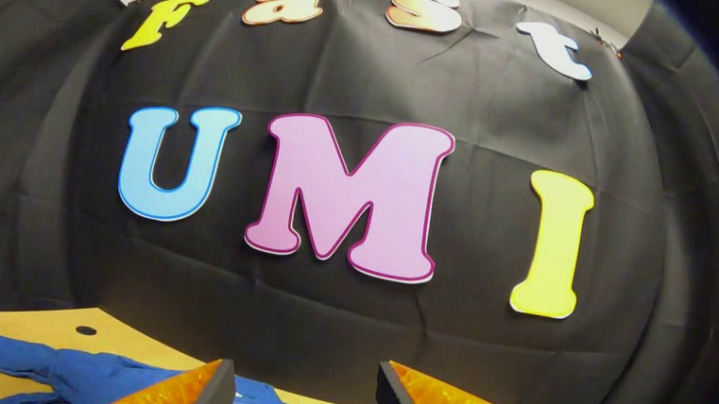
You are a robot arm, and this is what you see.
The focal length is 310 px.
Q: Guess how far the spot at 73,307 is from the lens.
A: 52.1 cm.
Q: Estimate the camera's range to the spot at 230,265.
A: 50.5 cm.
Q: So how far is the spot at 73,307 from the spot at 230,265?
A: 61.1 cm.
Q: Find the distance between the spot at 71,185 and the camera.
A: 55.0 cm.
